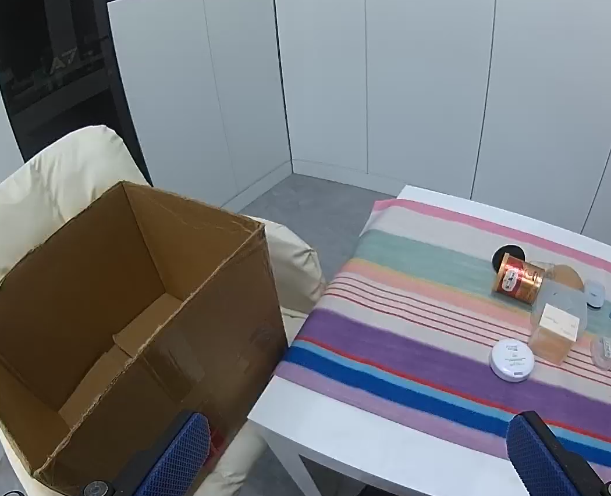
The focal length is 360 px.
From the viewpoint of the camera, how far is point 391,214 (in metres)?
0.618

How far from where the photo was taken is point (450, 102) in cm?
114.5

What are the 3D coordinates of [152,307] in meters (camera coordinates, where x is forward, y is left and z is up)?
(0.553, 0.258, -0.090)

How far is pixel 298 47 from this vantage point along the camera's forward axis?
4.524ft

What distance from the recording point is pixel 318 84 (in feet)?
4.718

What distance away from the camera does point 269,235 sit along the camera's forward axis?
1.638 ft

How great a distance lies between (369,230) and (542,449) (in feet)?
1.753

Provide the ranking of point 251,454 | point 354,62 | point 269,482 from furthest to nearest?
point 354,62
point 269,482
point 251,454

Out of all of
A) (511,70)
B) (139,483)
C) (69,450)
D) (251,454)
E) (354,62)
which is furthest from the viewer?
(354,62)

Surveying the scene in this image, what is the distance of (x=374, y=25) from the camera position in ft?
3.731

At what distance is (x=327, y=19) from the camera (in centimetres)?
122.3

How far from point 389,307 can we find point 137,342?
0.380 metres

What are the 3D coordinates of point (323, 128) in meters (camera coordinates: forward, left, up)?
(1.556, -0.069, 0.542)

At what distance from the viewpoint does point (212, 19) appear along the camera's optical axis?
1.104 metres

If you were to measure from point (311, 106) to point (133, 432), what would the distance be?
1.518 m

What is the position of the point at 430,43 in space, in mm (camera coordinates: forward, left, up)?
(1060, -399, 743)

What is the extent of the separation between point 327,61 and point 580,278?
1275mm

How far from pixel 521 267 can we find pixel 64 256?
60.6cm

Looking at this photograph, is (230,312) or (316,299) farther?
(316,299)

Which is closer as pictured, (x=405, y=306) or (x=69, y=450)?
(x=69, y=450)

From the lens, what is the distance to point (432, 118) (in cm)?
122.9

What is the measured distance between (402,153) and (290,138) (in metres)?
0.583

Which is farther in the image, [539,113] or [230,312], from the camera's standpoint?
[539,113]
